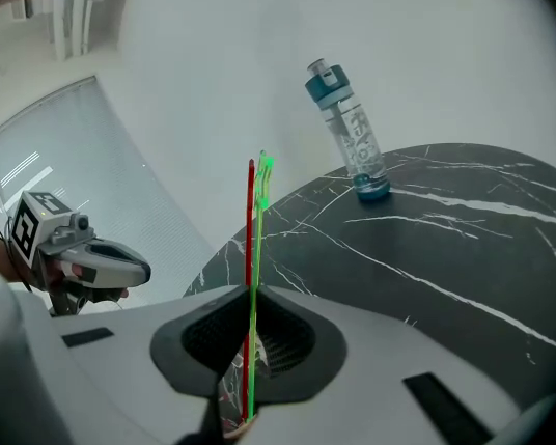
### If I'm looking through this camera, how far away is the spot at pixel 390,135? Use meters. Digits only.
0.430

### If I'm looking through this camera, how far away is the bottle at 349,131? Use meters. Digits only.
0.227

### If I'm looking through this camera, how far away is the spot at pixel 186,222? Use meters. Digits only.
1.098

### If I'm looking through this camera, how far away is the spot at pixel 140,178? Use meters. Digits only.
0.847

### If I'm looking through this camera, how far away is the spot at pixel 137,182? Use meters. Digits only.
0.830

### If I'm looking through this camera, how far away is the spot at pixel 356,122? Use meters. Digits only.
0.214

